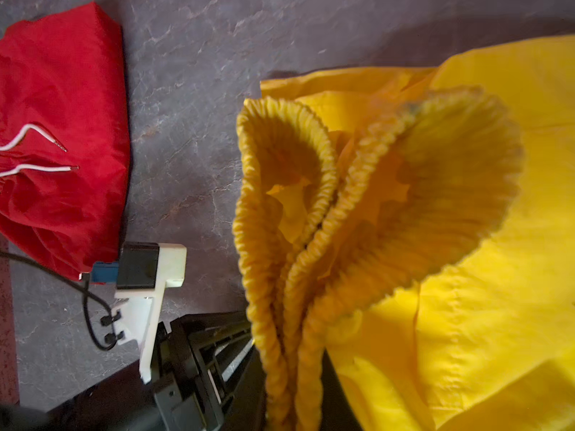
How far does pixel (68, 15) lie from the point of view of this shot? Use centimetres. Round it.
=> Depth: 27 centimetres.
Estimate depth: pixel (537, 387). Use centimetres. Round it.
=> Its depth is about 16 centimetres.
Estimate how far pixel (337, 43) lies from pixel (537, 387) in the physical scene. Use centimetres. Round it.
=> It comes to 28 centimetres.
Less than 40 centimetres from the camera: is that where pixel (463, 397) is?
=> yes
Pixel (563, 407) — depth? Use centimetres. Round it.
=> 15 centimetres or so.
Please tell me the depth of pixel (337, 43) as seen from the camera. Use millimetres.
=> The depth is 221 millimetres.
